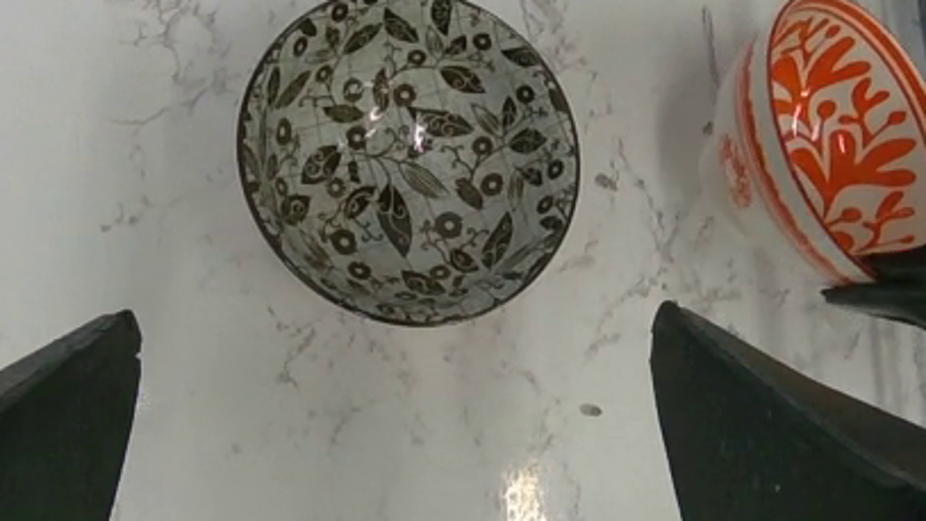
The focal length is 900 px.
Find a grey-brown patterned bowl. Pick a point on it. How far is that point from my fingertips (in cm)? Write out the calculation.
Where the fingertips would meet: at (392, 330), depth ≈ 14.9 cm
Grey-brown patterned bowl: at (406, 130), depth ≈ 34.7 cm
Ahead = object depth - fingertip depth = 34.7 - 14.9 = 19.8 cm
Right of the fingertips ≈ 0.3 cm
Down from the fingertips ≈ -5.3 cm
Straight-line distance = √(ahead² + right² + down²) = √(19.8² + 0.3² + (-5.3)²) = 20.5 cm
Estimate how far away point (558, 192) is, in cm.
31.2
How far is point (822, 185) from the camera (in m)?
0.362
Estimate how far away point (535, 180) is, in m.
0.325
